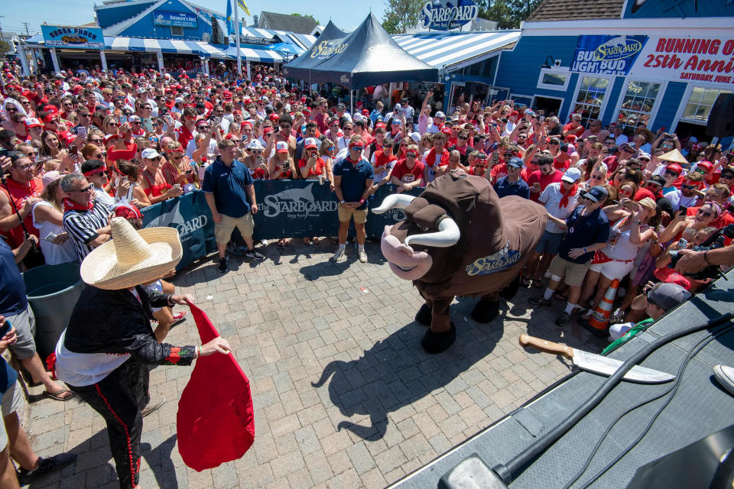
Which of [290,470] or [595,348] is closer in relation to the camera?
[290,470]

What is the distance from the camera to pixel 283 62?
32.9 meters

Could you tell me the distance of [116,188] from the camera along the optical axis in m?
5.22

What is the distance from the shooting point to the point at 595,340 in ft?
16.1

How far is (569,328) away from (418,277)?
10.2ft

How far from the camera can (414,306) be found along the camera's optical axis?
5219 mm

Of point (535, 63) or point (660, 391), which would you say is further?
point (535, 63)

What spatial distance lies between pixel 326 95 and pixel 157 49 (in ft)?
53.8

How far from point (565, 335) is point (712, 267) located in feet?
6.79

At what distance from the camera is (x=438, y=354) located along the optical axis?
4.41 metres

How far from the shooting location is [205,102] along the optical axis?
12.1 m

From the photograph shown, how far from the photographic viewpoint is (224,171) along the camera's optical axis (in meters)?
5.38

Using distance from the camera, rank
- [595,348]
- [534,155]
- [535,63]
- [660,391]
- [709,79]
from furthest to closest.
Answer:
1. [535,63]
2. [709,79]
3. [534,155]
4. [595,348]
5. [660,391]

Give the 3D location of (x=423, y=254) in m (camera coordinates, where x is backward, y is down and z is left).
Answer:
(-3.14, 0.09, -0.48)

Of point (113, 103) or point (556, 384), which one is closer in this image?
point (556, 384)

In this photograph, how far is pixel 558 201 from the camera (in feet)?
17.0

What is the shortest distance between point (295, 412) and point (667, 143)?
30.4ft

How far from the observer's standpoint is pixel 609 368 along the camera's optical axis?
190cm

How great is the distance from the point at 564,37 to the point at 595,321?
1329 cm

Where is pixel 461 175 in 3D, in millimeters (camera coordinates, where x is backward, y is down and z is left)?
(-3512, -665, -908)

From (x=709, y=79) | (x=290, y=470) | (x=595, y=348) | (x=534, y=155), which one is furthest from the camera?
(x=709, y=79)

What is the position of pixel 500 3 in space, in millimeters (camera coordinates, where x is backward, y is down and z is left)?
(-42375, -27984, -15477)

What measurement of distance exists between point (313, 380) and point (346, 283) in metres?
1.95
